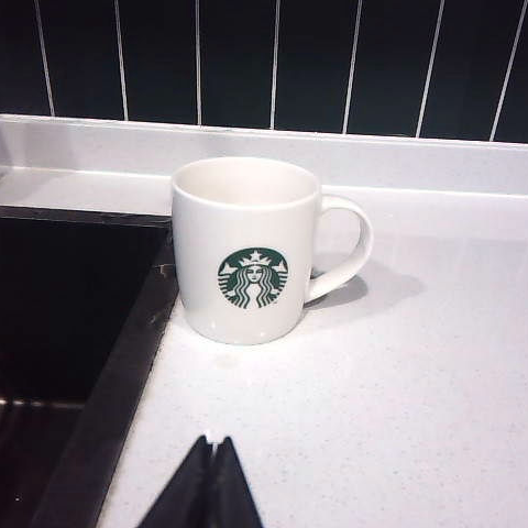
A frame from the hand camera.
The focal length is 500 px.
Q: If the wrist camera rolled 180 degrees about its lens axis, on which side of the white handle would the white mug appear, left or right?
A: right
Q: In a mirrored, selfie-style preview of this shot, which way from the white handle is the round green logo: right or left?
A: right
